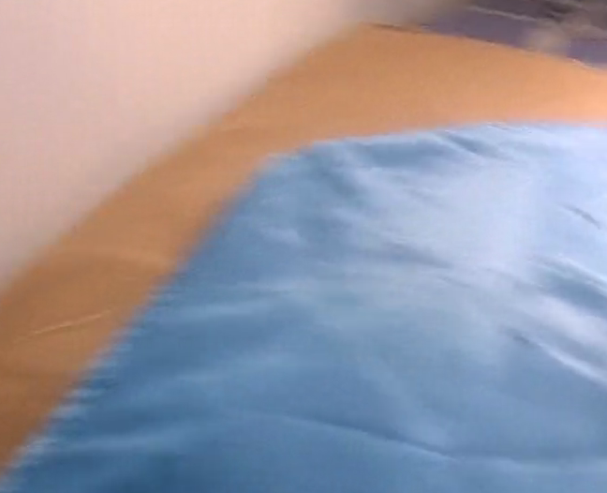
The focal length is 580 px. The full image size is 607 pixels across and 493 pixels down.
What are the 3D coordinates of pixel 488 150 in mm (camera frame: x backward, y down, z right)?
(-374, -70, 122)

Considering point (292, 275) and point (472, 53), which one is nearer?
point (292, 275)

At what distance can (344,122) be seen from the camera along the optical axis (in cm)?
43.1

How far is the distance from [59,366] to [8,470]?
6.6 cm

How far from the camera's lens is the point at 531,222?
30.7 centimetres

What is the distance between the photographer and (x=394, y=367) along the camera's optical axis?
235 millimetres

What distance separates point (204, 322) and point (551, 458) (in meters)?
0.17

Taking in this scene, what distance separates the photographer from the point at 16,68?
39.3cm

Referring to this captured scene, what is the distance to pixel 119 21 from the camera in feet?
1.49

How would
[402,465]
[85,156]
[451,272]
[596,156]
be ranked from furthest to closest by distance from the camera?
[85,156], [596,156], [451,272], [402,465]

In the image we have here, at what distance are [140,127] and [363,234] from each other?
0.915 ft

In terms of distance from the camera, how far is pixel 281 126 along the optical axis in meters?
0.44

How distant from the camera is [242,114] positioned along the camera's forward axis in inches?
18.61

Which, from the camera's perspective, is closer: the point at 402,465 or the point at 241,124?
the point at 402,465

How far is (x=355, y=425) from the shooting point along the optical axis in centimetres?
21.1

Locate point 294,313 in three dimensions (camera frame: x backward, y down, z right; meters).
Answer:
(-0.274, 0.032, -0.004)

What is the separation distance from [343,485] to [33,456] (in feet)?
0.46

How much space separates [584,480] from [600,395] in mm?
46

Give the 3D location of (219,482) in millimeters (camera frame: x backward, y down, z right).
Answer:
(-198, 86, -32)

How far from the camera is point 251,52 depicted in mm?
584

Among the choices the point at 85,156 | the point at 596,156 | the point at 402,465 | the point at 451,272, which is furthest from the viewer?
the point at 85,156

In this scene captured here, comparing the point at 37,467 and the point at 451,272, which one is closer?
the point at 37,467

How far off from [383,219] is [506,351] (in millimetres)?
113
